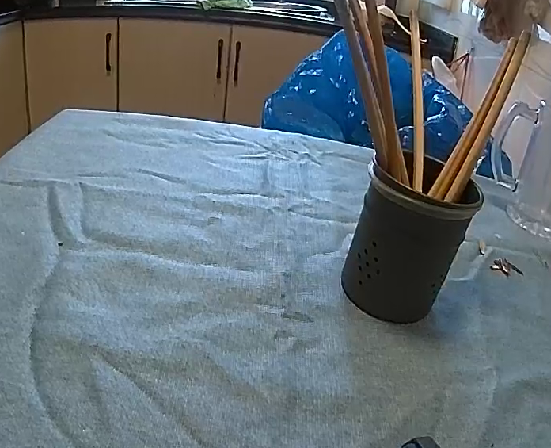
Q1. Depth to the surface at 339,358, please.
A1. 29.6 centimeters

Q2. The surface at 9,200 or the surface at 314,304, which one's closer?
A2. The surface at 314,304

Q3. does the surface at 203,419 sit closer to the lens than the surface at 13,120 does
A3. Yep

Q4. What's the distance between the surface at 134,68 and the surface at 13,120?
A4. 46.1 centimeters

